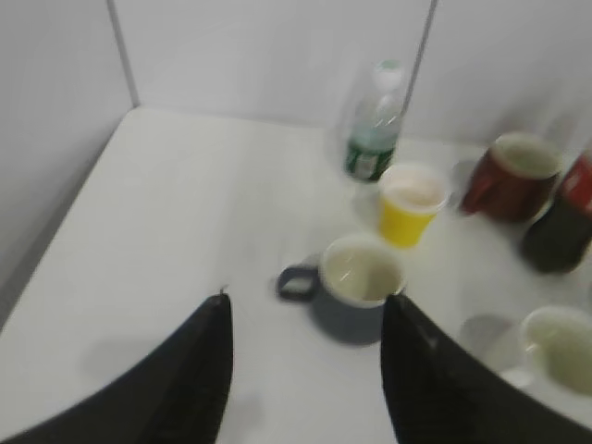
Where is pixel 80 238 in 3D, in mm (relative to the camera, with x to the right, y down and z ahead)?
(-242, 36, 516)

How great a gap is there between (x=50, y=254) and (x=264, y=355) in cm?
26.1

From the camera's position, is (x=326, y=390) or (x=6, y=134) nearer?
(x=326, y=390)

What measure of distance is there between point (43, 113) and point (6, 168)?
7.7 cm

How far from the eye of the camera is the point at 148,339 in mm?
442

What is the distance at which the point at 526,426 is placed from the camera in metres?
0.064

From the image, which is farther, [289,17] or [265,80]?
[265,80]

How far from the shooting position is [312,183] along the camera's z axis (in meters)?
0.601

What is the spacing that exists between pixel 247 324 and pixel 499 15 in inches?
18.10

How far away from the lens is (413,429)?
9.3 centimetres

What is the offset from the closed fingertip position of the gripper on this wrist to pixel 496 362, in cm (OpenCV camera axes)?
(17.0, 9.9, 27.8)

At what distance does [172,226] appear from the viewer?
1.762ft

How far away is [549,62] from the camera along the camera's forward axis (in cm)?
58.2

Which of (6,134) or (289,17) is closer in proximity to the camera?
(6,134)

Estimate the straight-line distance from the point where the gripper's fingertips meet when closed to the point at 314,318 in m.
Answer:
0.356

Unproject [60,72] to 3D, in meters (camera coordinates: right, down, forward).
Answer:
(-0.275, -0.157, 0.537)

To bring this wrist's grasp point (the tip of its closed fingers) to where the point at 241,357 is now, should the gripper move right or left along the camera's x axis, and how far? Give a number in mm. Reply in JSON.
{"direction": "left", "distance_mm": 54}

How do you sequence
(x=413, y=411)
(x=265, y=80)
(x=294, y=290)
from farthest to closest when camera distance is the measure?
(x=265, y=80), (x=294, y=290), (x=413, y=411)

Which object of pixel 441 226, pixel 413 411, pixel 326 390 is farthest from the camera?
pixel 441 226

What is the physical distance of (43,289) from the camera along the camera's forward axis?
0.471 meters

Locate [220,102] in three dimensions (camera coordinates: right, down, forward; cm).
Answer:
(-11.1, -15.4, 67.1)

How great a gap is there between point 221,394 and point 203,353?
0.071 feet

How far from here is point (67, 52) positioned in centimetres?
53.8

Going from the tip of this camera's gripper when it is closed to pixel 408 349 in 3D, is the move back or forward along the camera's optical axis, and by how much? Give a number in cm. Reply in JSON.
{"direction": "back", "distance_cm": 2.4}

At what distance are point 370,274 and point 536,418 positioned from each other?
0.396 metres

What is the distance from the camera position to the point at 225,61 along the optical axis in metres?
0.622

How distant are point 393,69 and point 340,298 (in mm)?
247
